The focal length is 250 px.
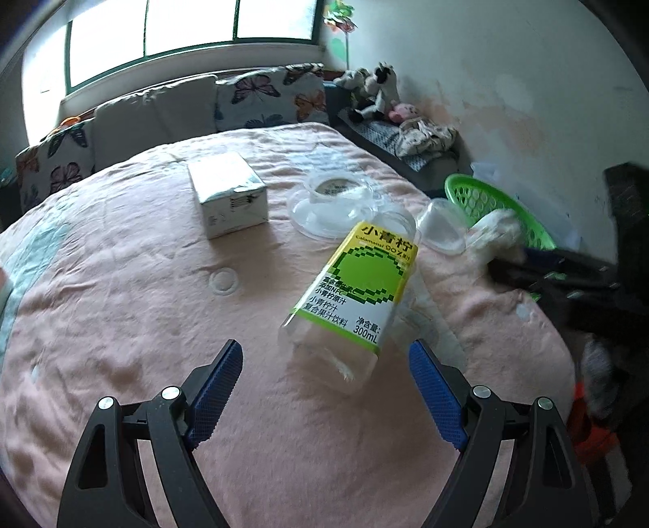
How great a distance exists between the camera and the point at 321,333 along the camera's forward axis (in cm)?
12.0

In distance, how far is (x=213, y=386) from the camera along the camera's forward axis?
80 millimetres

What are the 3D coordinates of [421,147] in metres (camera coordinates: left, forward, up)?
(-0.401, 0.873, 0.528)

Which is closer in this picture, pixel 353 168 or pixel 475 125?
pixel 353 168

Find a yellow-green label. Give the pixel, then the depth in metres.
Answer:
[361,284], 0.145 metres

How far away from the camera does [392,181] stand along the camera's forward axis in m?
0.335

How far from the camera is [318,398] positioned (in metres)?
0.139

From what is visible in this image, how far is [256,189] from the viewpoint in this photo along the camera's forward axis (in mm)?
210

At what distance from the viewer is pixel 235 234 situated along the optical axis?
225 mm

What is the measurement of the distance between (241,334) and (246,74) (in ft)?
3.872

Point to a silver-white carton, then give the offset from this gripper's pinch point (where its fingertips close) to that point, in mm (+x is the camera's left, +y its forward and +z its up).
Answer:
(229, 195), offset (82, 69, 105)

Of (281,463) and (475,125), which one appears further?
(475,125)

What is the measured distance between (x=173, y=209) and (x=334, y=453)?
0.285 m

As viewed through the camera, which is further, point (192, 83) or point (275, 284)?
point (192, 83)

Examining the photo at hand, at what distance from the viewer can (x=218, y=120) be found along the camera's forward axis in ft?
2.805

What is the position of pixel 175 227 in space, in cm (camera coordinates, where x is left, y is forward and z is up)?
(15.5, 22.5, 5.1)

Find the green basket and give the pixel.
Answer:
(479,199)

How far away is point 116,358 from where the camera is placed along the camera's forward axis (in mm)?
128

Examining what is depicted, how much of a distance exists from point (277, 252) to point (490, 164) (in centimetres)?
92.2

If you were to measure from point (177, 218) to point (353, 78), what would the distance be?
135.7 centimetres
